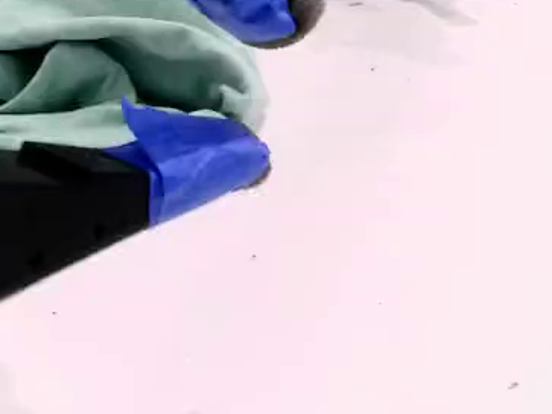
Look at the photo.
How far does the smooth worktop @ column 502, row 241 sit from the spot at column 526, row 134 in mm? Tell me briefly. Answer: Roughly 34 millimetres in a straight line.
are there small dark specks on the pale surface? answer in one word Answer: yes
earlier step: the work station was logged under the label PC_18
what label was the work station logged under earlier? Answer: the work station was logged under PC_18.
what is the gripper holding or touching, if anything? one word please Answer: fabric
From the camera's viewpoint, is the smooth worktop @ column 502, row 241 closer in than the spot at column 348, row 137? True or false? Answer: True
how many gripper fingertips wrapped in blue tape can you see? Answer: two of them
